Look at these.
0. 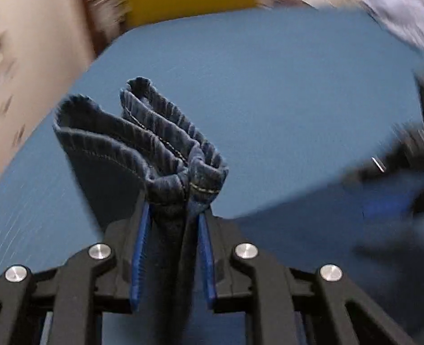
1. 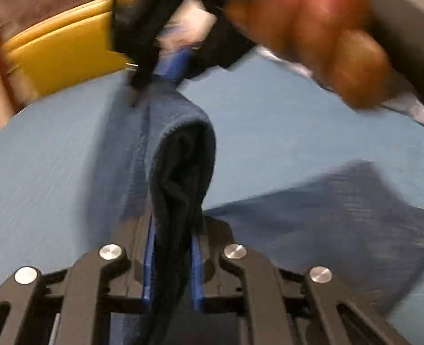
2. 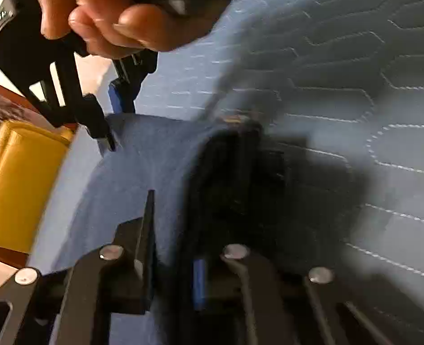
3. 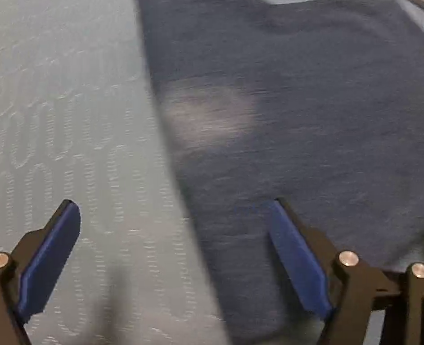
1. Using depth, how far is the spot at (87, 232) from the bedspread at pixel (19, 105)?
0.130 metres
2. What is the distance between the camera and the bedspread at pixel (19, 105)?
0.184 metres
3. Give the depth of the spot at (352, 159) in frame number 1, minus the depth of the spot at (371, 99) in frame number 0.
-0.099 metres
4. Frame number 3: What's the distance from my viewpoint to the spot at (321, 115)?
0.170 metres
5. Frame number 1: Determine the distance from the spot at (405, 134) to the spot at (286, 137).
0.294 metres
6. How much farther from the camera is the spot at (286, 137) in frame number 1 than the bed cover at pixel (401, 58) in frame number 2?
0.517 metres
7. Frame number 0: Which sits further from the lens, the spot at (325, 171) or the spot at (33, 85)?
The spot at (33, 85)
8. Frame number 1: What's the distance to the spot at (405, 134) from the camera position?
0.525 metres
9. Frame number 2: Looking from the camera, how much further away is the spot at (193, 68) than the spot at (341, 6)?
0.166 metres
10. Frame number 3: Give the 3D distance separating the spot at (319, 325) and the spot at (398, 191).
0.096 metres
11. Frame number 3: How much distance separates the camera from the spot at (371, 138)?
0.166 metres
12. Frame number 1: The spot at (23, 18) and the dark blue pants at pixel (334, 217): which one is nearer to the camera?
The dark blue pants at pixel (334, 217)
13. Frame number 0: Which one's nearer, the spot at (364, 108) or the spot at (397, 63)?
The spot at (364, 108)
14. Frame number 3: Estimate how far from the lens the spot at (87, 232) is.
0.145 metres
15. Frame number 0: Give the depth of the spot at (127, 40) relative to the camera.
1.287 metres
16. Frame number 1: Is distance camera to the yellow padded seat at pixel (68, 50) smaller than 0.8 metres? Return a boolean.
False
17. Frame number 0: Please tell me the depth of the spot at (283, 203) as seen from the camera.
0.420 metres
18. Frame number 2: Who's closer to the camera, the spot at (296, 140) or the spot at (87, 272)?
The spot at (87, 272)
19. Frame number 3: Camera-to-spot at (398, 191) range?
0.154 metres
